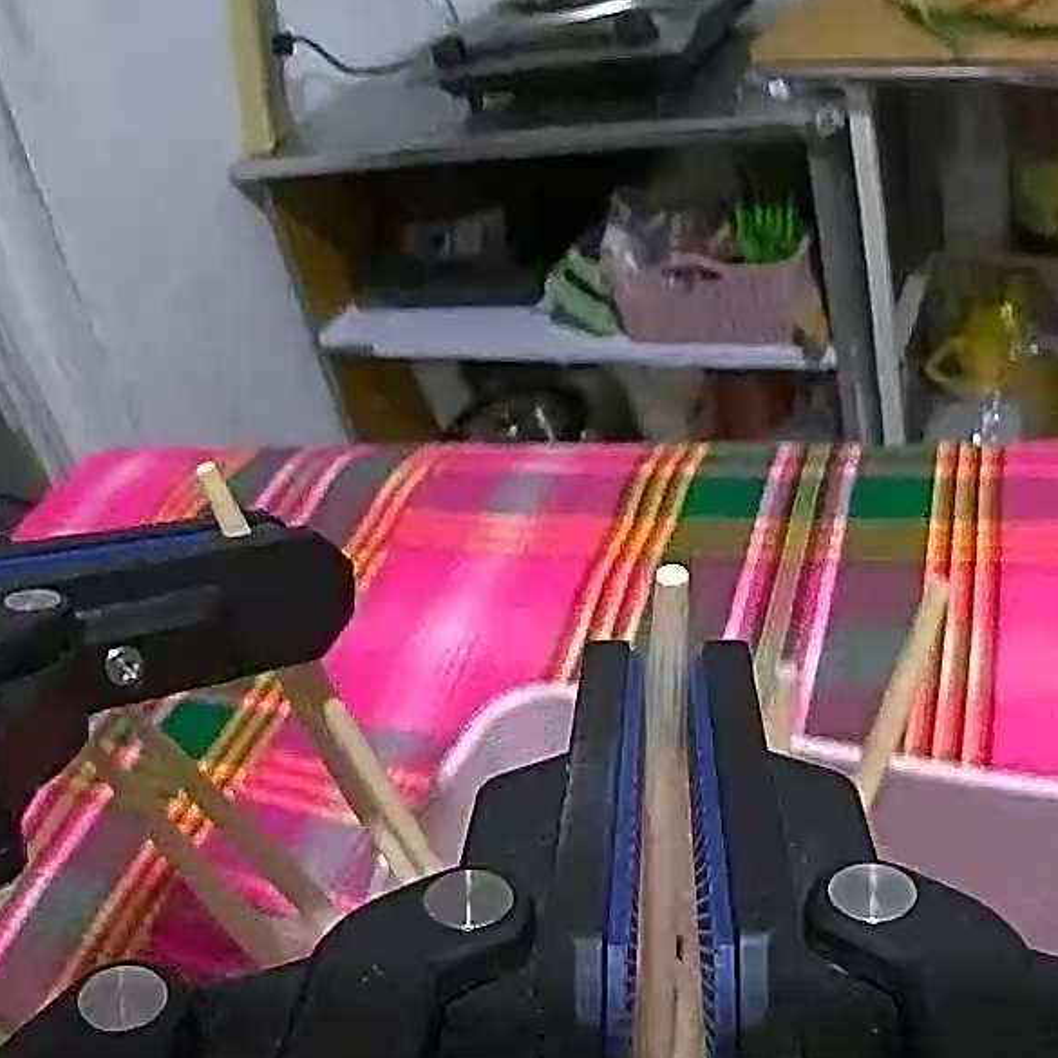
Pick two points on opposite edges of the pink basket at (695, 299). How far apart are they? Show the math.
Physical span ≈ 22.0 cm
Edges: (618, 313), (816, 292)
Span in pixels = √((816 - 618)² + (313 - 292)²) = 199 px
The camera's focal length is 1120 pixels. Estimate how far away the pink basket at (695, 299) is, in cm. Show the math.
Depth = focal length · physical span / span in pixels = 1120 · 22.0 / 199 = 123.8 cm
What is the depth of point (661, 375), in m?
1.501
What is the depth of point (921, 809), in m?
0.196
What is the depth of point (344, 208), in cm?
137.8
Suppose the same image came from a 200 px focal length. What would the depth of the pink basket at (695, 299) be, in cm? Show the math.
Depth = focal length · physical span / span in pixels = 200 · 22.0 / 199 = 22.1 cm
